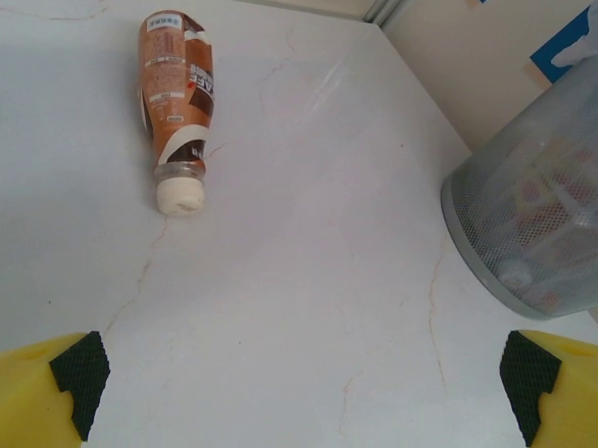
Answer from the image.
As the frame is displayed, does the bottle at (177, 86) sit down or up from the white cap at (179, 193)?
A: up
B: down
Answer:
A
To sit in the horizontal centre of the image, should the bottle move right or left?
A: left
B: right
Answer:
B
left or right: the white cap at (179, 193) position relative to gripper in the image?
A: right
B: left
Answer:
B
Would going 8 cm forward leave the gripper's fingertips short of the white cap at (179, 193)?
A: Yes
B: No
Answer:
A
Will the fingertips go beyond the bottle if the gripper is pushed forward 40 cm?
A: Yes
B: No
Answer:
A
